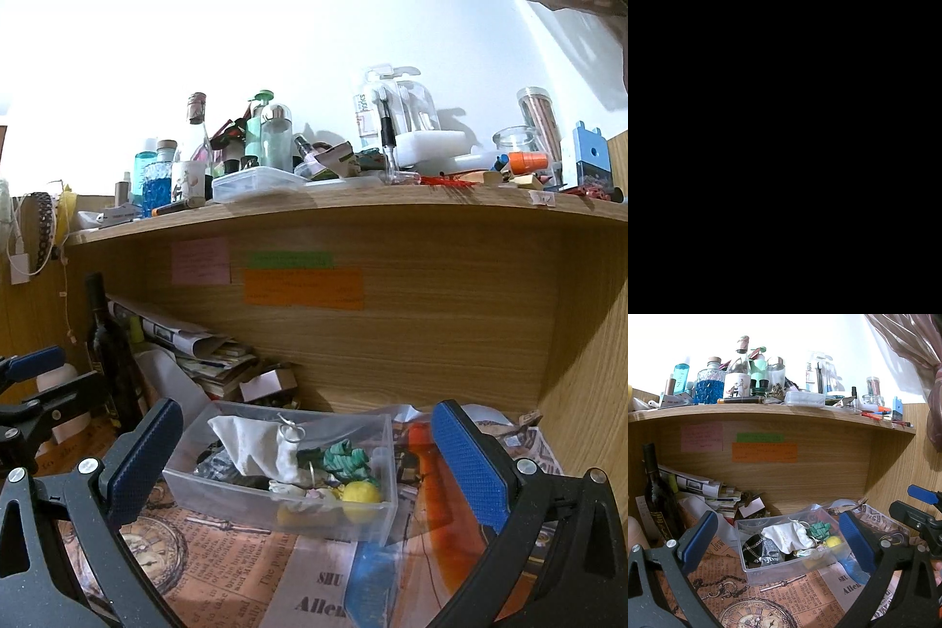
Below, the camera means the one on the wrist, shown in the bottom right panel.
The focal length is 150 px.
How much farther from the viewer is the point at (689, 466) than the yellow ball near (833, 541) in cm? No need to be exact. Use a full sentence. The depth gap between the yellow ball near (833, 541) and the farther point at (689, 466) is 9 centimetres.
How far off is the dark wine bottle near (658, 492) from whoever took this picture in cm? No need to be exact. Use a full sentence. From the look of it, the dark wine bottle near (658, 492) is 21 centimetres from the camera.
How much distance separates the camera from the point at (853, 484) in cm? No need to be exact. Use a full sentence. The point at (853, 484) has a depth from the camera of 56 centimetres.
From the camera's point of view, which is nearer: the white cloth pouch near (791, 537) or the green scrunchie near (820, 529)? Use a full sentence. Checking the white cloth pouch near (791, 537) against the green scrunchie near (820, 529), the one with less depth is the white cloth pouch.
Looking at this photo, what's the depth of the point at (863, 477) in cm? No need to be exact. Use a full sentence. From the viewpoint of this photo, the point at (863, 477) is 56 centimetres away.
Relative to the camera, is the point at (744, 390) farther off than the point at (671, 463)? No
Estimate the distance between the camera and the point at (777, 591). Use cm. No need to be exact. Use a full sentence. From the viewpoint of this photo, the point at (777, 591) is 23 centimetres away.
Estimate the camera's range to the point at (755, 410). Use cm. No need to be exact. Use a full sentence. The distance between the lens and the point at (755, 410) is 22 centimetres.
